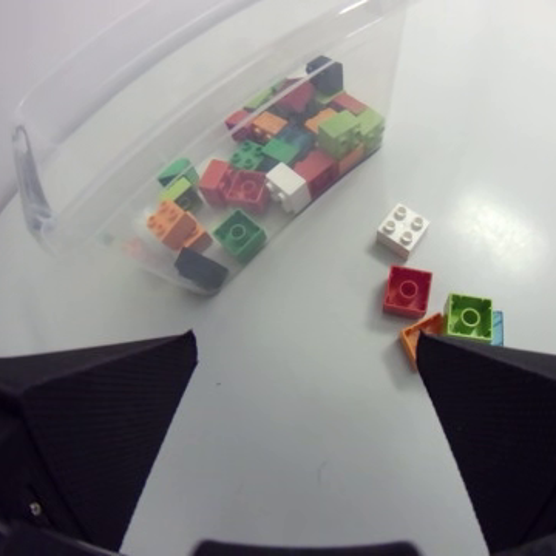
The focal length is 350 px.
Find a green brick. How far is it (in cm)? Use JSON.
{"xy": [238, 233], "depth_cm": 25.2}
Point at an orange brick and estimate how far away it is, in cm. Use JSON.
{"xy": [173, 224], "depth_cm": 19.0}
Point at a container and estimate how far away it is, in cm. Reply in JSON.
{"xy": [193, 128], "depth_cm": 13.9}
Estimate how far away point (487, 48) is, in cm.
37.8
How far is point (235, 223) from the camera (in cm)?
24.0
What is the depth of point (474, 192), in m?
0.291
